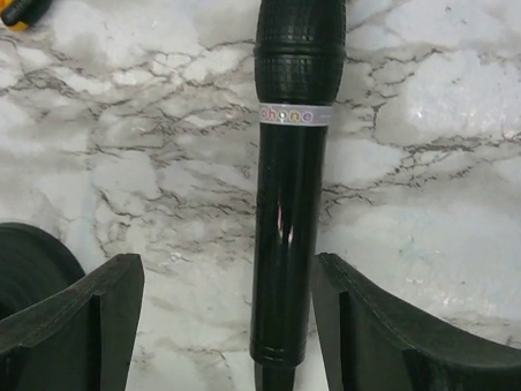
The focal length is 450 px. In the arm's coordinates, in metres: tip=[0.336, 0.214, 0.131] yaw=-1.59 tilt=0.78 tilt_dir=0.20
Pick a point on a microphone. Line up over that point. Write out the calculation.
Microphone: at (300, 46)
Where the gripper would land: (267, 224)
Gap right in the image ≈ 0.017 m
Gap up in the image ≈ 0.083 m
Image right, in the arm's axes = (cos(yaw), sin(yaw)) = (cos(-1.59), sin(-1.59)) = (-0.019, -1.000)
Image up, in the arm's axes = (-sin(yaw), cos(yaw)) = (1.000, -0.019)
Move = gap right × image right + gap up × image up = 0.017 × (-0.019, -1.000) + 0.083 × (1.000, -0.019) = (0.083, -0.019) m
Goal = tip + move = (0.336, 0.214) + (0.083, -0.019) = (0.419, 0.195) m
Length of the move = √(0.083² + (-0.019)²) = 0.085 m
Lined up already (within 0.02 m)? 0.085 ≥ 0.02, so no
